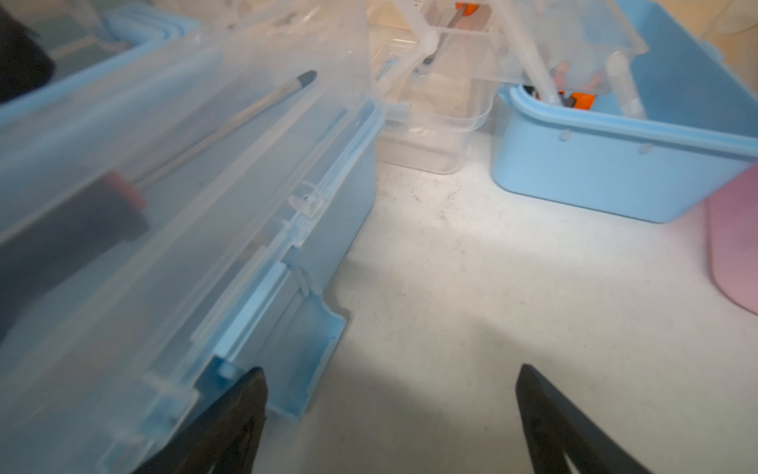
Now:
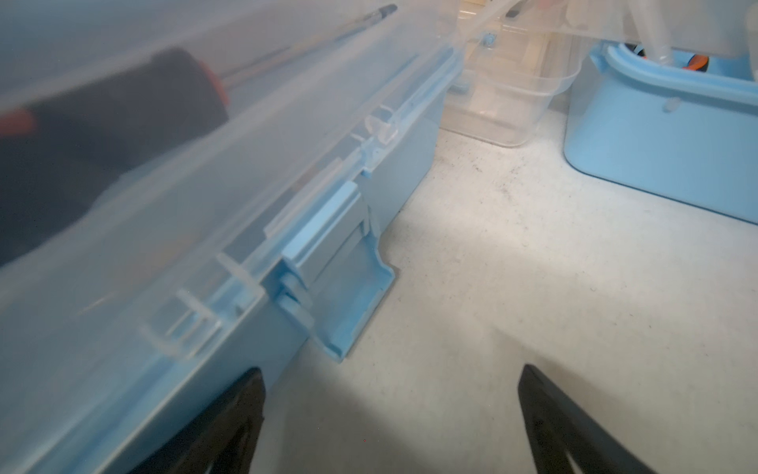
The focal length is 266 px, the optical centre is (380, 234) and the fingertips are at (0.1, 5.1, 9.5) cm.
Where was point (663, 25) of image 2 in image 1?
[546, 73]
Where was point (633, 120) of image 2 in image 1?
[539, 148]
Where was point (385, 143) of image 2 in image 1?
[311, 215]
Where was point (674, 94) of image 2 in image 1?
[565, 127]
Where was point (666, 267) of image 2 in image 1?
[581, 271]
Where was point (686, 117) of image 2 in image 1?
[578, 144]
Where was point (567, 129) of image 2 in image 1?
[493, 151]
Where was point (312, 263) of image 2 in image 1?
[249, 346]
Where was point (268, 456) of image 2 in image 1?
out of view
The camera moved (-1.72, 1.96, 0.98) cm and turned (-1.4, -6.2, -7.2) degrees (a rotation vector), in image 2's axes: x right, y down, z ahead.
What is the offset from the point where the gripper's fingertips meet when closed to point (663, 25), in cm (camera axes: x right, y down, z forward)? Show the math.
In image 1: (546, 73)
Lens distortion: small
With the camera's turn undone = (546, 73) rotated by (1.4, 6.2, 7.2) degrees = (614, 76)
Disparity in y = 76 − 25 = 51 px
Pixels from centre = 76 − 234 = -158 px
Depth = (focal length × move down − pixels from centre × move ahead) ÷ disparity = (266 × 1.96 − (-158) × 0.98) ÷ 51 = (521.36 − (-154.84)) ÷ 51 = 676.2 ÷ 51 = 13.3 cm
Right of the camera ≈ 14.2 cm
Down from the camera ≈ -9.8 cm
From the fingertips = (right, down, depth) − fingertips = (14.2, -9.8, 13.3) − (0.1, 5.1, 9.5) = (14.1, -14.9, 3.8) cm
Would the fingertips close on that exact spot? no
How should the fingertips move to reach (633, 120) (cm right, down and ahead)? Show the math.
In image 1: (539, 148)
Lens distortion: small
With the camera's turn undone = (539, 148) rotated by (1.4, 6.2, 7.2) degrees = (594, 158)
Disparity in x = 594 − 633 = -39 px
Pixels from centre = 594 − 380 = 214 px
Depth = (focal length × move right − pixels from centre × move ahead) ÷ disparity = (266 × (-1.72) − 214 × 0.98) ÷ (-39) = (-457.52 − 209.72) ÷ (-39) = -667.24 ÷ (-39) = 17.1 cm
Right of the camera ≈ 16.4 cm
Down from the camera ≈ -6.9 cm
From the fingertips = (right, down, depth) − fingertips = (16.4, -6.9, 17.1) − (0.1, 5.1, 9.5) = (16.3, -12.0, 7.6) cm
Would the fingertips close on that exact spot? no
